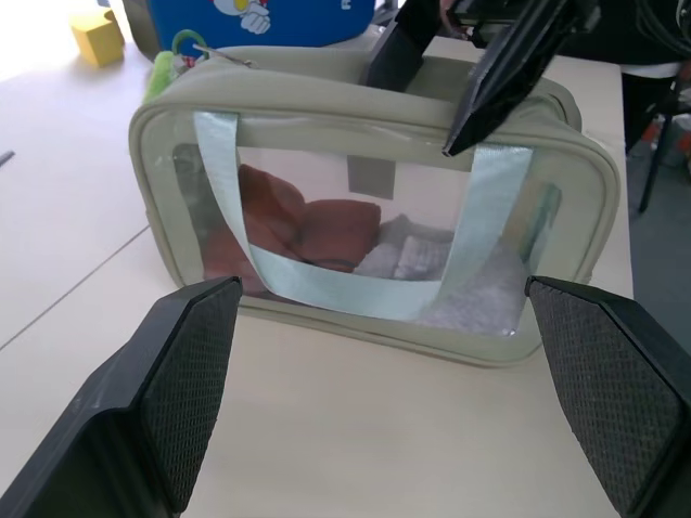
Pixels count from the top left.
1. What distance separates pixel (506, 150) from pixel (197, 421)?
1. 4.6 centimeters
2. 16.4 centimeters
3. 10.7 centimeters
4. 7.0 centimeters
2. 16.4 centimeters
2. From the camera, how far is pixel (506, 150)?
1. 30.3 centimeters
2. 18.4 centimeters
2. 18.4 centimeters
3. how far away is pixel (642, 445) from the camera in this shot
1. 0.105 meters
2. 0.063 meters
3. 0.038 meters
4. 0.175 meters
2. 0.063 meters
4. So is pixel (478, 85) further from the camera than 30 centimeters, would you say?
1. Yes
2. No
2. No
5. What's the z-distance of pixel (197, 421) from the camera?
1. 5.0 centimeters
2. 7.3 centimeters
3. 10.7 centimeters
2. 7.3 centimeters
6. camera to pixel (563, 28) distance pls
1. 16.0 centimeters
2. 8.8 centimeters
1. 16.0 centimeters
